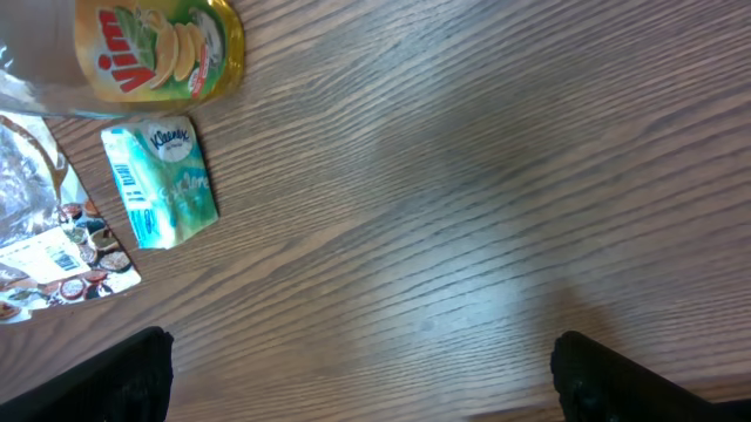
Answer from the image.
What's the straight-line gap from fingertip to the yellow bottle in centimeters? 14.3
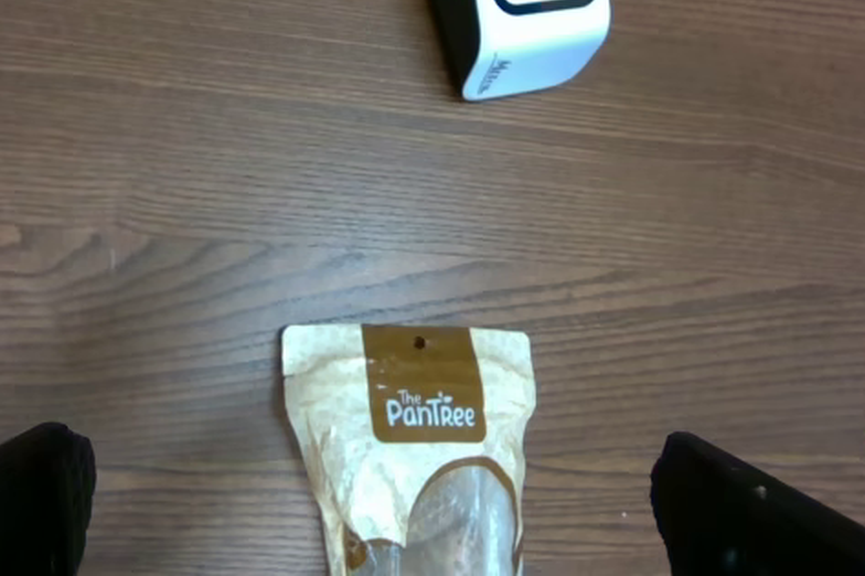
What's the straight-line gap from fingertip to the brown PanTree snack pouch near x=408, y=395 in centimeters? 22.5
